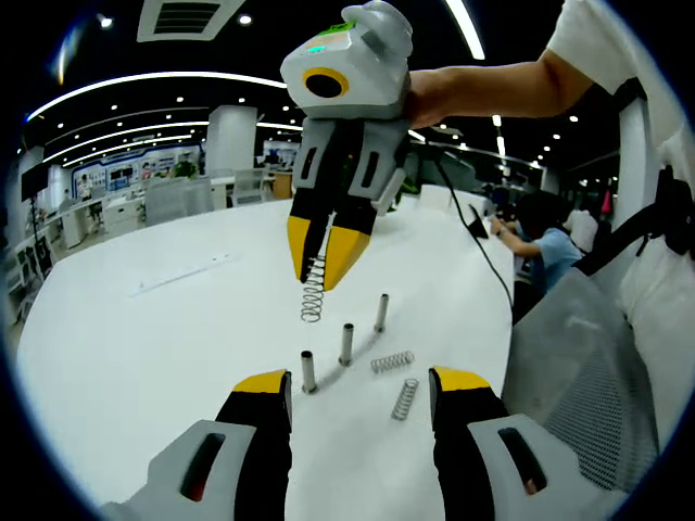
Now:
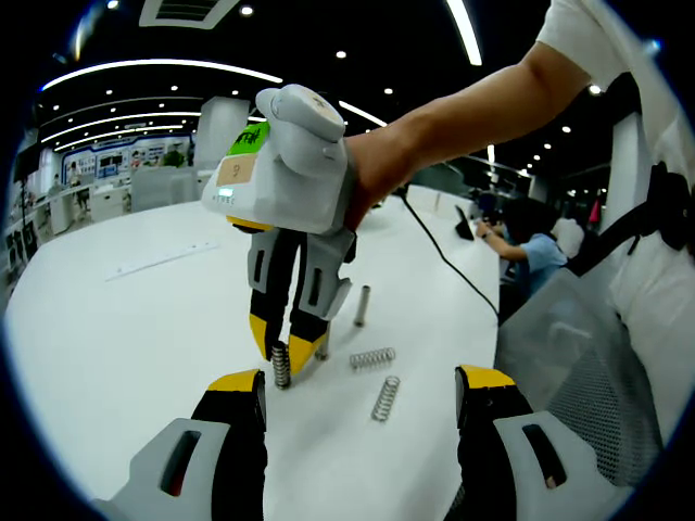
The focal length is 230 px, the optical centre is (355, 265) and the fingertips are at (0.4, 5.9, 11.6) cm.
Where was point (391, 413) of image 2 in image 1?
[409, 412]
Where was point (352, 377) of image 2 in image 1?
[373, 380]
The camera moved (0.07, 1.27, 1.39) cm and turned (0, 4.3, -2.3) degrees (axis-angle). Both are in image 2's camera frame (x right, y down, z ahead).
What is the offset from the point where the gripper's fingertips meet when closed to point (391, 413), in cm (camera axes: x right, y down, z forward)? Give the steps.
Match in image 1: (409, 412)
Lens distortion: too large to triangulate
Estimated depth ~ 19.0 cm
Right of the camera ~ 3.5 cm
Down from the camera ~ 14.4 cm
Offset = (right, down, depth) - fingertips = (3.5, 14.4, 19.0) - (0.4, 5.9, 11.6) = (3.1, 8.5, 7.4) cm
Between the fingers? no
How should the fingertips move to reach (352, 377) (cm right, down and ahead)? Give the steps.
Match in image 1: (373, 380)
Lens distortion: small
Without the rotation = (373, 380) rotated by (0, -4.3, 2.3) degrees = (351, 380)
Disparity in y = 380 - 377 = 3 px, too small to triangulate
Estimated depth ~ 22.7 cm
Right of the camera ~ -0.4 cm
Down from the camera ~ 12.0 cm
Offset = (right, down, depth) - fingertips = (-0.4, 12.0, 22.7) - (0.4, 5.9, 11.6) = (-0.8, 6.1, 11.1) cm
Between the fingers? no
